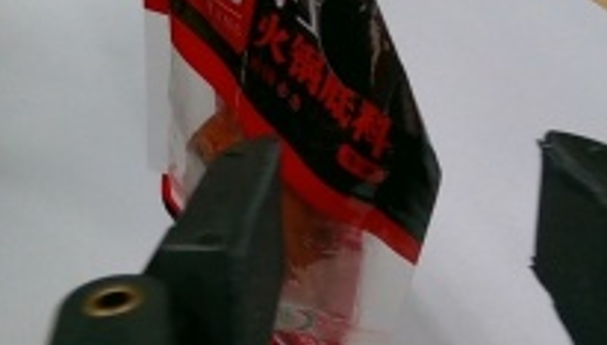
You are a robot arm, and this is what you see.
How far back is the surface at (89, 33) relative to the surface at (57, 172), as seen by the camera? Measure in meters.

0.093

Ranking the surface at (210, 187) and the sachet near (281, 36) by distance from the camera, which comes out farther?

sachet near (281, 36)

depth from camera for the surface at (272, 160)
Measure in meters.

0.094

